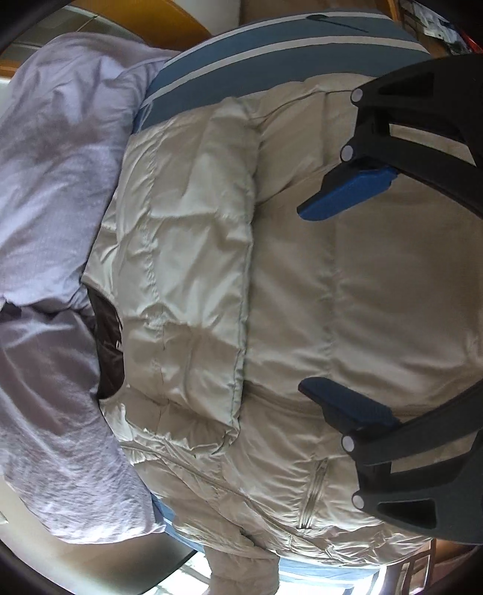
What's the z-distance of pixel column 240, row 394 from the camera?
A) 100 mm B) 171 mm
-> B
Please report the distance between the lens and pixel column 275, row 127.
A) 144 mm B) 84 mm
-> A
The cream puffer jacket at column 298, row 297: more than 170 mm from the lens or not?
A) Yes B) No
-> B
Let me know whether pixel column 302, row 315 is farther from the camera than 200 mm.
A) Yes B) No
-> B
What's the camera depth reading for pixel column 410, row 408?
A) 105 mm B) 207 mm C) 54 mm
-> A
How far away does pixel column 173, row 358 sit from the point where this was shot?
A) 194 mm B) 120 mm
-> A
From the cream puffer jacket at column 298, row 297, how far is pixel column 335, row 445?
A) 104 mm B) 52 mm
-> A
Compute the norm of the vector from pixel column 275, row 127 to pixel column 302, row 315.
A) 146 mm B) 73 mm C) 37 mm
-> A
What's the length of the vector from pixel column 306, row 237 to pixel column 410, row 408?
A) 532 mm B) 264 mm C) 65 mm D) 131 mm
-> D
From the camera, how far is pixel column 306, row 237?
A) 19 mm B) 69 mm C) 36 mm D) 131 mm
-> D
